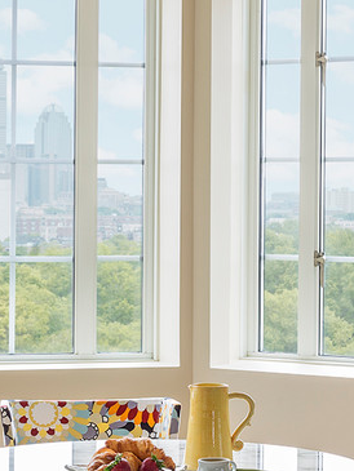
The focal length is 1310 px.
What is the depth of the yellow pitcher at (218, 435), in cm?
310.2
